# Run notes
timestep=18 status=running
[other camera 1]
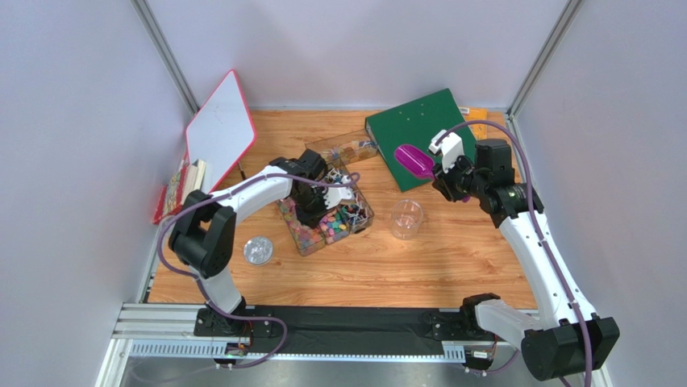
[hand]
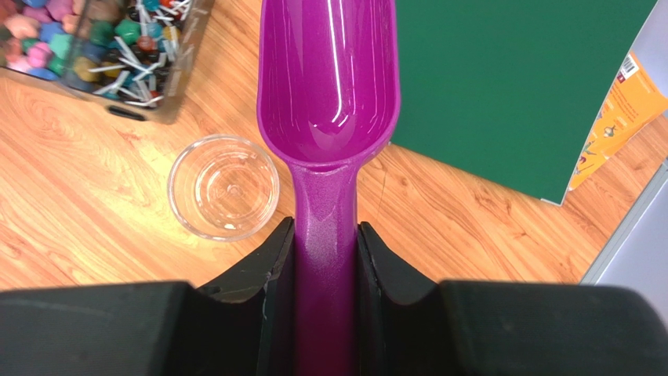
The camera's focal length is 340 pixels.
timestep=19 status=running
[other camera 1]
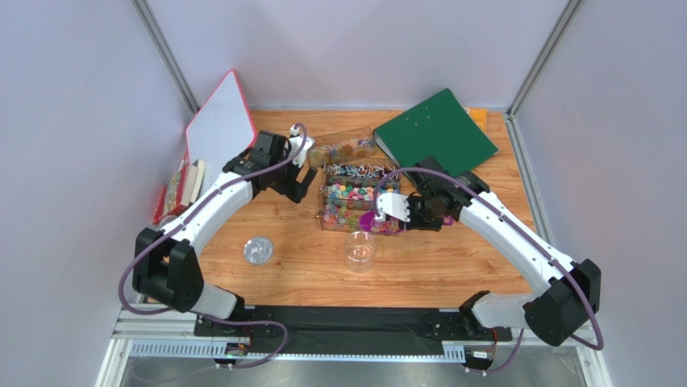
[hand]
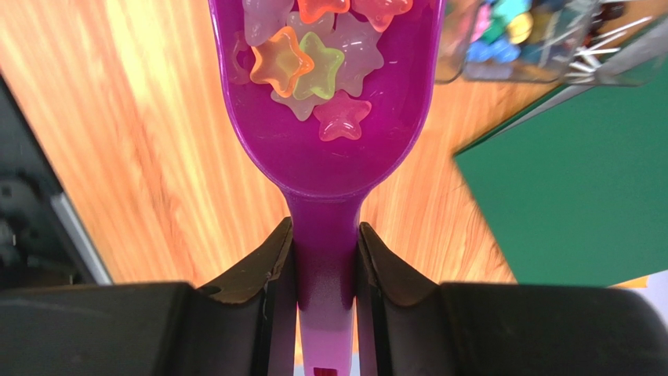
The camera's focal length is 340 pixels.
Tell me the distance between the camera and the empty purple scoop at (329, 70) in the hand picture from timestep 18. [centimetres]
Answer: 14.7 cm
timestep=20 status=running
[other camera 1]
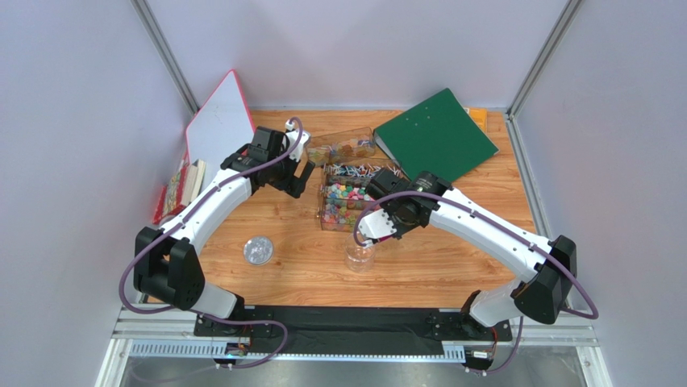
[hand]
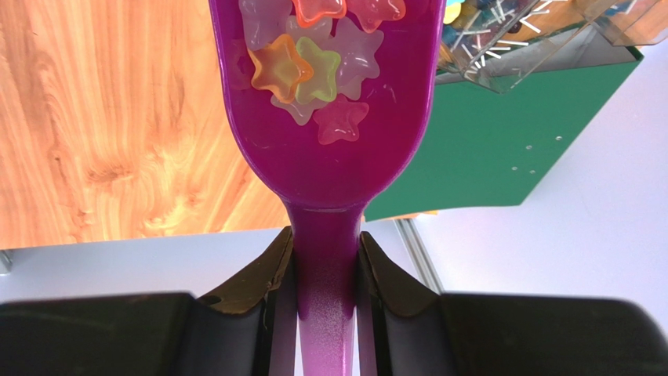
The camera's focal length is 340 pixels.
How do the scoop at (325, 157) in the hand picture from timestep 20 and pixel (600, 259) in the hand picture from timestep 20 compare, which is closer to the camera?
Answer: the scoop at (325, 157) in the hand picture from timestep 20
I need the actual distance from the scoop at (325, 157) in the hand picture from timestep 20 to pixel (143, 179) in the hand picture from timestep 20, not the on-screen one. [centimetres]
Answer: 33.9 cm
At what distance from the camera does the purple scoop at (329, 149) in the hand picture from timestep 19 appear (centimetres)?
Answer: 9.7 cm
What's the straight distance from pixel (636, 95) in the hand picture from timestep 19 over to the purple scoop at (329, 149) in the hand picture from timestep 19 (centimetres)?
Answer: 31.8 cm
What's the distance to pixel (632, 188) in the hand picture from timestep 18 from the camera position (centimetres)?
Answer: 45.1 cm
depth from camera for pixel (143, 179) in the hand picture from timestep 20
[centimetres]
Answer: 36.8 cm
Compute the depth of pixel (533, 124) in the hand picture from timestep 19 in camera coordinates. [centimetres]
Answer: 29.6 cm
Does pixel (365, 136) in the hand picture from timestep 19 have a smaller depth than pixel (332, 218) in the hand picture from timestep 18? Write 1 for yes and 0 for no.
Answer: 1
